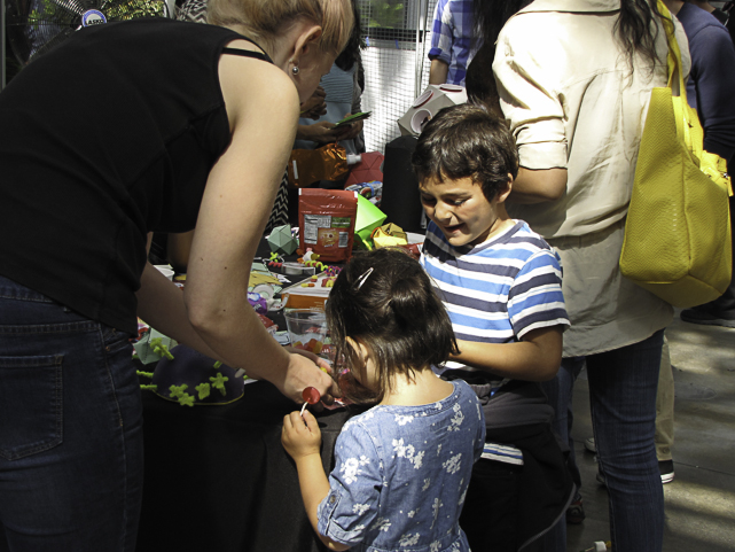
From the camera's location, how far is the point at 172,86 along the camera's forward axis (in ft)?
2.92

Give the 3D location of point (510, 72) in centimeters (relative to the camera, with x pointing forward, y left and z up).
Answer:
(148, -33, 47)

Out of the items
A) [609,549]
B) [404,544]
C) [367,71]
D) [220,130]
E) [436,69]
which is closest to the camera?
[220,130]

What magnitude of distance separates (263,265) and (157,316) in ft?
3.28

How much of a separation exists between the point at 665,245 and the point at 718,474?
1.79 meters

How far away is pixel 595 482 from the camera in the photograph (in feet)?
8.61

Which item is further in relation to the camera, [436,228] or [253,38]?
[436,228]

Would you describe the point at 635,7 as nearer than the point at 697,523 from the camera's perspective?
Yes

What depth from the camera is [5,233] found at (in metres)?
0.82

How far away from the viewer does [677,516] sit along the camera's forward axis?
8.03 ft

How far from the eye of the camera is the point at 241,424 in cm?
122

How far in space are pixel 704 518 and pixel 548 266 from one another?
5.71 feet

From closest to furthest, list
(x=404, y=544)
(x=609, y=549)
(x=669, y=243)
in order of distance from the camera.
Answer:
(x=404, y=544) < (x=669, y=243) < (x=609, y=549)

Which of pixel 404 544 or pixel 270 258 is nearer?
pixel 404 544

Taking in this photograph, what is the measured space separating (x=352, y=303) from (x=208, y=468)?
441mm

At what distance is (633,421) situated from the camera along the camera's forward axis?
1.59m

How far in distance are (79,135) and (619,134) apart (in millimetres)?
1159

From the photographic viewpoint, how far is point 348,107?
3.78 meters

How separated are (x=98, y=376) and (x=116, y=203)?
0.24m

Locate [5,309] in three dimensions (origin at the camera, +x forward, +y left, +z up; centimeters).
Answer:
(81, 47, -4)

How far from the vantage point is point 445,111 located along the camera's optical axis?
4.77 feet

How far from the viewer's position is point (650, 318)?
5.12 feet

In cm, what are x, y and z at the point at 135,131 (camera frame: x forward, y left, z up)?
(87, 32, 20)
